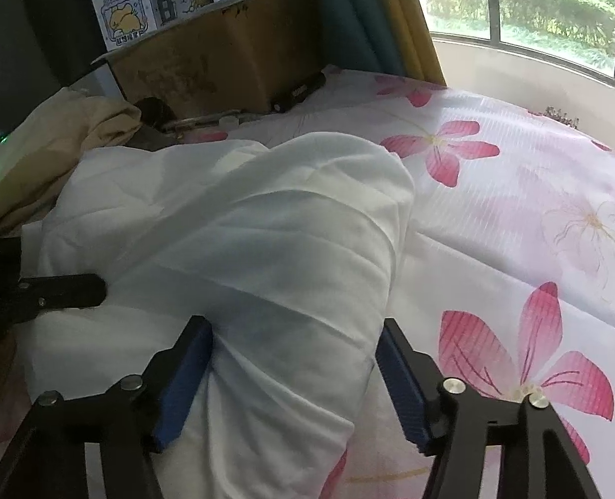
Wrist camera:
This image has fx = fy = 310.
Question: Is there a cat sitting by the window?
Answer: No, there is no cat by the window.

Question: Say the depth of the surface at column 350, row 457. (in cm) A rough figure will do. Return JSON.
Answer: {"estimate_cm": 10}

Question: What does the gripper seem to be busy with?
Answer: Handling a white cloth

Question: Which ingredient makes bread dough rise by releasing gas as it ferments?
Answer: Yeast

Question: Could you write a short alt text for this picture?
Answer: A robot gripper reaches toward a bunched white cloth on a surface covered with pink-flowered fabric.

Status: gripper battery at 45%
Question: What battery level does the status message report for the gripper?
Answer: 45%

